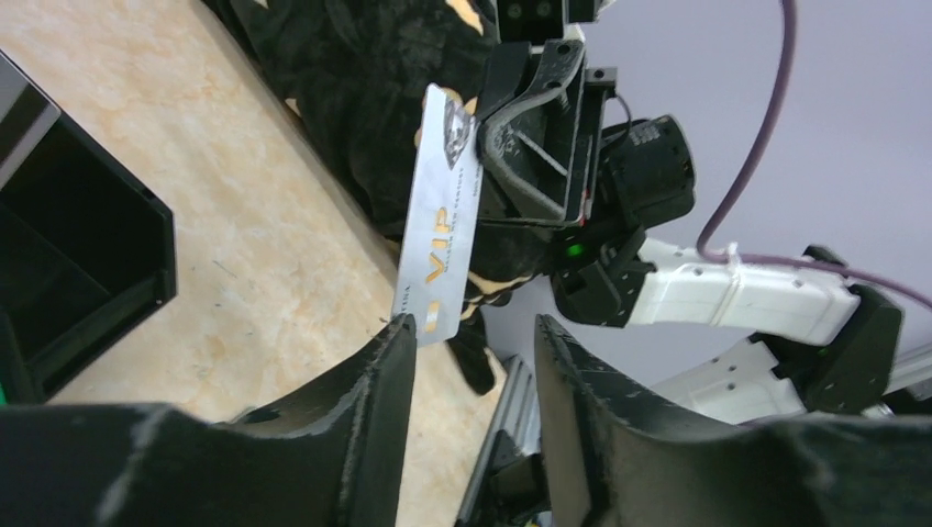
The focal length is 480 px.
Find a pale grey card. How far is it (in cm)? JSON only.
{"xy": [440, 231], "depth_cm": 16.1}
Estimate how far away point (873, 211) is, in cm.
65.2
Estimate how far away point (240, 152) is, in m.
0.51
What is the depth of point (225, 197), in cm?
45.3
